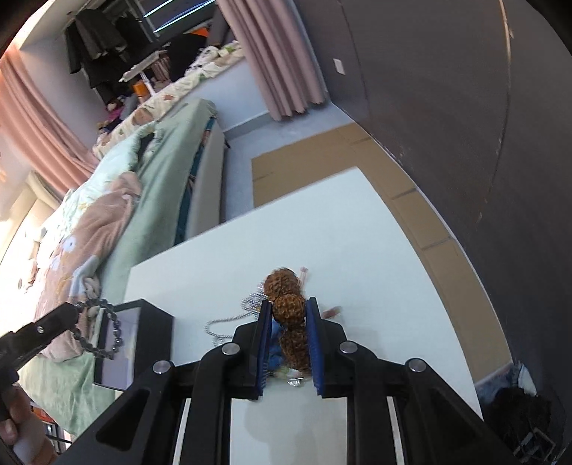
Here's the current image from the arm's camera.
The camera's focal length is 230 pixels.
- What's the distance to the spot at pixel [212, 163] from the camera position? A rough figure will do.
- It's about 43 in away.
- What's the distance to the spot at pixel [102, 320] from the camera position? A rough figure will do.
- It's about 9 in away.
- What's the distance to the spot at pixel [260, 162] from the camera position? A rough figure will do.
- It's about 52 in away.
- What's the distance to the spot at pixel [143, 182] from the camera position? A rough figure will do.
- It's about 26 in away.
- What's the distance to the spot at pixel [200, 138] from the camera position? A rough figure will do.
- It's about 41 in away.
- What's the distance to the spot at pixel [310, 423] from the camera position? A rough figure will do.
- It's about 6 in away.
